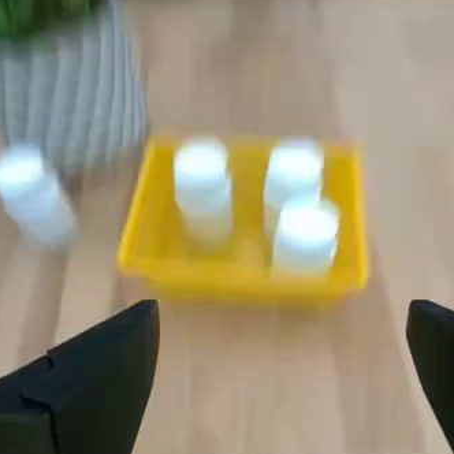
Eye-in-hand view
Query: To reach the bottle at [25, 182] in this image, which way should the yellow tray at [226, 274] go vertically?
[a] up [b] down
Result: [a] up
Query: The yellow tray at [226, 274]: which way does the bottle have to move to get there, right or left?
[a] left [b] right
Result: [b] right
